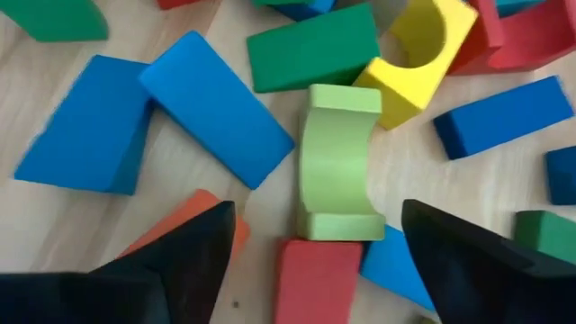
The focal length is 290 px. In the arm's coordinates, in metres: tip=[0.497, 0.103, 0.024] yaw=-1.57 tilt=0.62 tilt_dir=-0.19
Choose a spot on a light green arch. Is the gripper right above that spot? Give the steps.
Light green arch: pixel (339, 162)
Spot straight below the gripper: (318, 211)
Offset right in the picture: about 0.012 m
Offset up in the picture: about 0.023 m
Picture right, in the arm's axes = (cos(yaw), sin(yaw)) = (cos(-1.57), sin(-1.57)) = (0.001, -1.000)
Picture up, in the arm's axes = (-sin(yaw), cos(yaw)) = (1.000, 0.001)
Move = offset right * picture right + offset up * picture up = 0.012 * (0.001, -1.000) + 0.023 * (1.000, 0.001) = (0.023, -0.012) m
Target = tip + move = (0.497, 0.103) + (0.023, -0.012) = (0.520, 0.091) m
Length of the move = sqrt(0.023^2 + (-0.012)^2) = 0.026 m
Lined up (within 0.02 m)? 0.026 >= 0.02, so no
